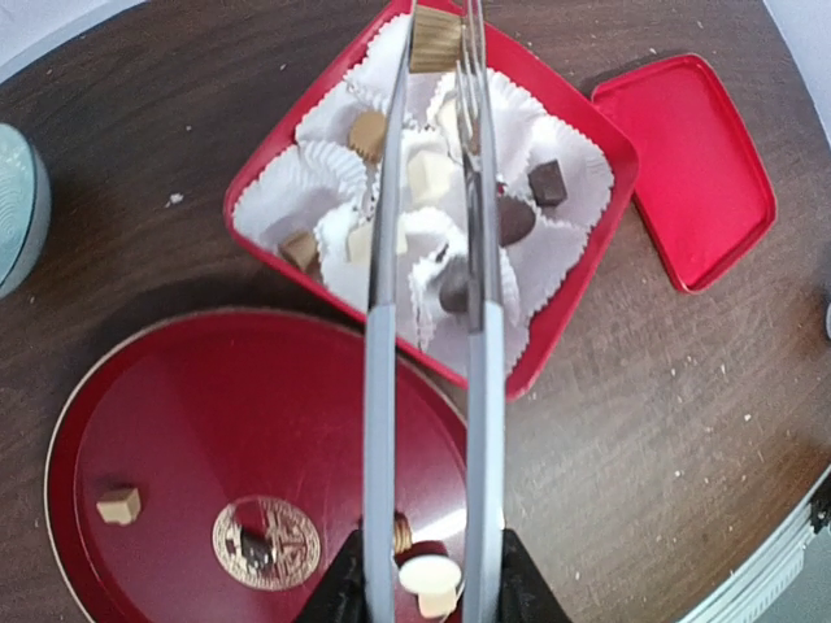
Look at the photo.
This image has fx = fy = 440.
- Suppose a grasp at the current spot misses the tan cube seen at (120, 506). Seen from the camera, which side of the empty grasp is the tan cube seen at (120, 506) on, left or right?
1. right
2. left
- 2.
- Would it be wrong to say the gripper is to the left of the tan cube seen at (120, 506) in the wrist camera image?
1. no
2. yes
- 2.
